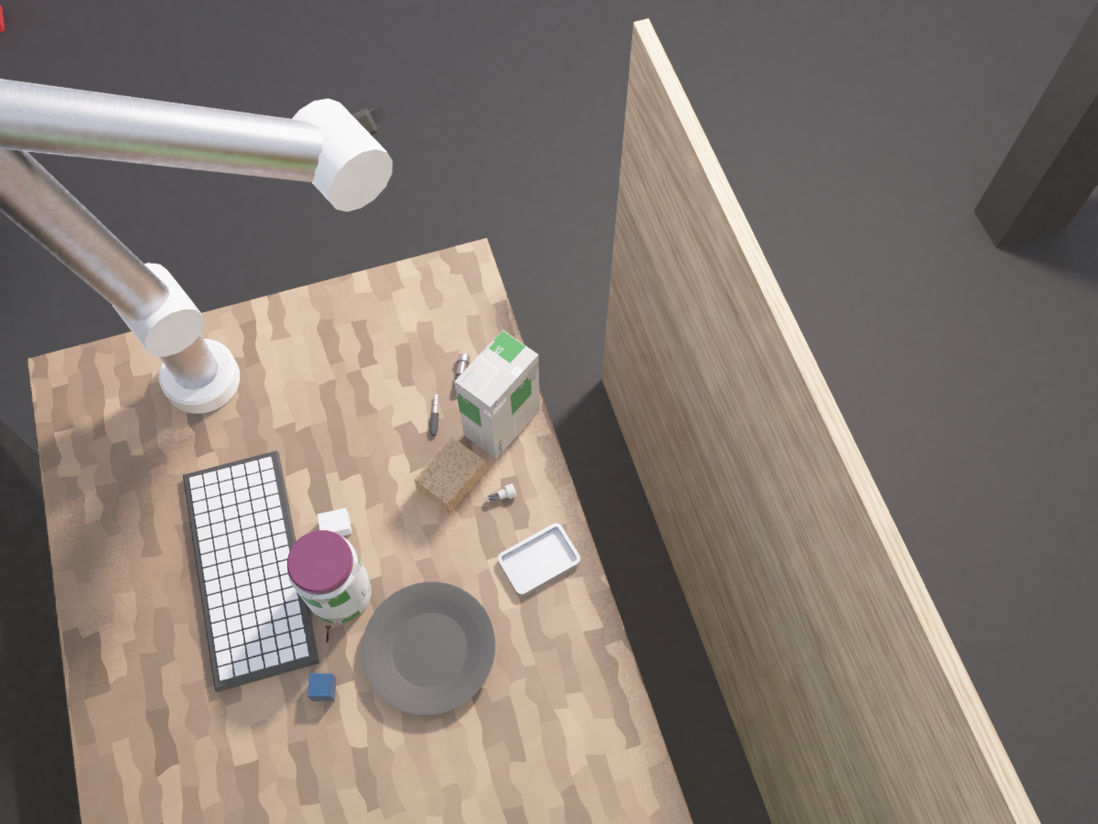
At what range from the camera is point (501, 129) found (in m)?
2.488

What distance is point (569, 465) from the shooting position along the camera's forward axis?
2.111 metres

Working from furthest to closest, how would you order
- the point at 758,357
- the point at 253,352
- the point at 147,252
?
the point at 147,252 → the point at 253,352 → the point at 758,357

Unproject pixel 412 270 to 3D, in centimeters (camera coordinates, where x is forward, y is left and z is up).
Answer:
(158.8, 20.6, 21.3)

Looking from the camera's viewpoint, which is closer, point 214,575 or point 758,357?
point 758,357

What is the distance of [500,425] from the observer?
138.2cm

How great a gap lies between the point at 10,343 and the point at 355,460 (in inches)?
47.15

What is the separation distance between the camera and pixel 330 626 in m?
1.347

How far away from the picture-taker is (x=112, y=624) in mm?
1353

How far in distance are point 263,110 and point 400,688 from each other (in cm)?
168.5

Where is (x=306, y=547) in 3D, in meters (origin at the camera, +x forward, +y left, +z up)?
(1.255, 0.290, -0.161)

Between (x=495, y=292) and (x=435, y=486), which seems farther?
(x=495, y=292)

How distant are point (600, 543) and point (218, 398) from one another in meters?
0.848

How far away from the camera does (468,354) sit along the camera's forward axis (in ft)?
4.945

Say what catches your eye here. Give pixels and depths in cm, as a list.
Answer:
- plug [435,417]: 146.8 cm
- cube [322,687]: 129.0 cm

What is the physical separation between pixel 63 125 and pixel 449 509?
67.0 centimetres

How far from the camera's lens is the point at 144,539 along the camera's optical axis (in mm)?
1403

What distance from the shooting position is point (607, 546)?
203.7 cm
